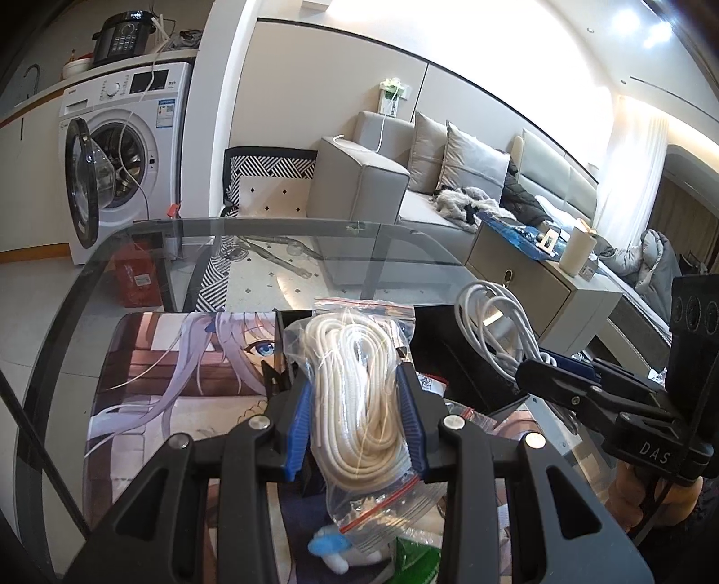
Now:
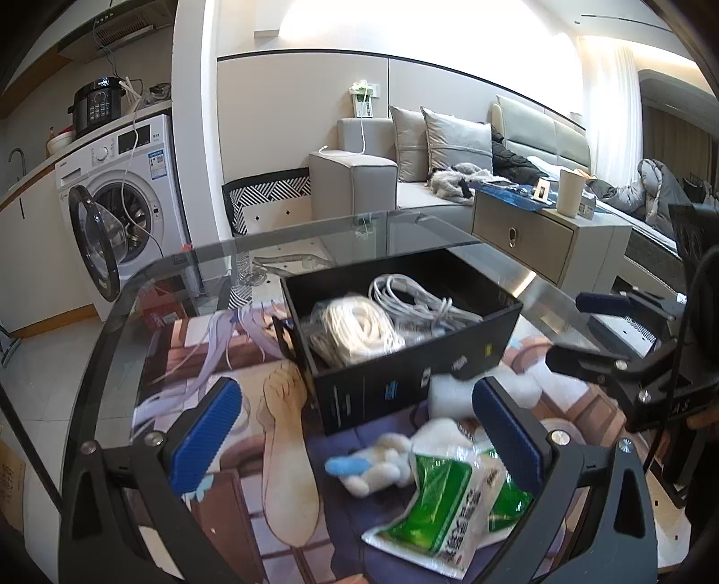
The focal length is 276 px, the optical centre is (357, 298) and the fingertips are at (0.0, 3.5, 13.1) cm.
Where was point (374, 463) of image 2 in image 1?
[355, 543]
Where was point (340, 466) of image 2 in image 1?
[323, 546]
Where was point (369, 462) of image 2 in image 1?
[350, 542]
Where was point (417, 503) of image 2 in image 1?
[392, 579]
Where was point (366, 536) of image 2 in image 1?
out of view
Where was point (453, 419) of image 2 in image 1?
[434, 499]
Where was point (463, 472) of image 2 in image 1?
[437, 558]
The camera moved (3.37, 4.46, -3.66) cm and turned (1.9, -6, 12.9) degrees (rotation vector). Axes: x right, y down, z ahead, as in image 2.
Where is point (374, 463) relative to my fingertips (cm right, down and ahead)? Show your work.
Match in image 1: (355, 543)
Lens distortion: too large to triangulate
Estimated depth ≈ 14.3 cm
Right of the camera ≈ 1.0 cm
Down from the camera ≈ 9.8 cm
From the fingertips = (right, down, depth) - fingertips = (1.0, 9.8, 14.3) - (0.0, 3.5, 13.1) = (1.0, 6.3, 1.2) cm
Is that point where the fingertips would close? no
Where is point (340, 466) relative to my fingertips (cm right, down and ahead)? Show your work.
Match in image 1: (323, 546)
Lens distortion: too large to triangulate
Estimated depth ≈ 14.0 cm
Right of the camera ≈ -1.0 cm
Down from the camera ≈ 9.8 cm
From the fingertips = (right, down, depth) - fingertips = (-1.0, 9.8, 14.0) - (0.0, 3.5, 13.1) = (-1.0, 6.3, 0.9) cm
Is that point where the fingertips would close? no
